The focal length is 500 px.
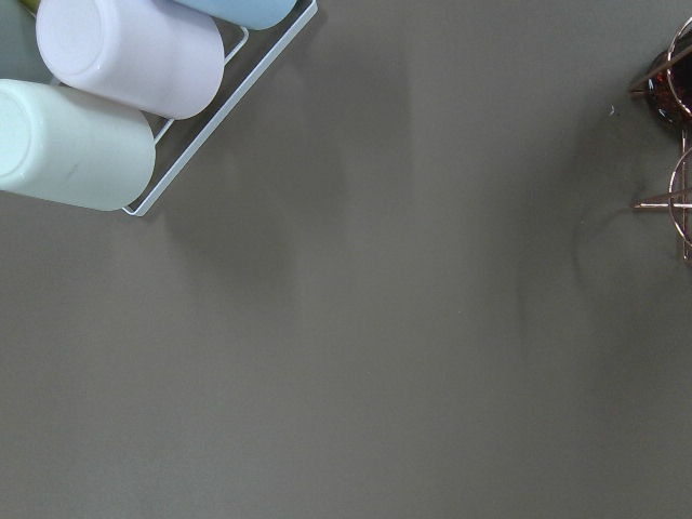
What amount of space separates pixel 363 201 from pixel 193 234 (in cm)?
14.3

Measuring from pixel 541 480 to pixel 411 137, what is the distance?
28.9 centimetres

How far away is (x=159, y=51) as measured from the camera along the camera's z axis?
279 mm

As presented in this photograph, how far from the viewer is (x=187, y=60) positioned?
29.6 centimetres

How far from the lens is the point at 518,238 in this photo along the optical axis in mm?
396

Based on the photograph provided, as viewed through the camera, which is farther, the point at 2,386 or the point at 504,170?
the point at 2,386

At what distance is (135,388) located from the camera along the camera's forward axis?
41.6cm

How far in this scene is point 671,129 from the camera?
0.388 m

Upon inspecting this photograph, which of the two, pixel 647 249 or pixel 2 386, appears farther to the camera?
pixel 2 386

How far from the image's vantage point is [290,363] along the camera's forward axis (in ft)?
1.336

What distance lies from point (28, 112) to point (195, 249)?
176 mm

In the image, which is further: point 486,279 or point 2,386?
point 2,386

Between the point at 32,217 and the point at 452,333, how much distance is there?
1.188 ft

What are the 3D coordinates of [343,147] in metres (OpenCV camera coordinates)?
(-0.003, -0.093, 0.406)

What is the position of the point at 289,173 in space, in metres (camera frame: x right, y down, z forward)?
(-0.047, -0.072, 0.409)

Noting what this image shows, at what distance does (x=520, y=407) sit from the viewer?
0.394 meters

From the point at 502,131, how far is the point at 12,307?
430mm

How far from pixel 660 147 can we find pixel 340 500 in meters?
0.375

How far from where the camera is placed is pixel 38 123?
256mm

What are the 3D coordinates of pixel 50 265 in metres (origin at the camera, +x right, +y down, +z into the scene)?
(-0.249, 0.003, 0.422)

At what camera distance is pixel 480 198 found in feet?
1.307
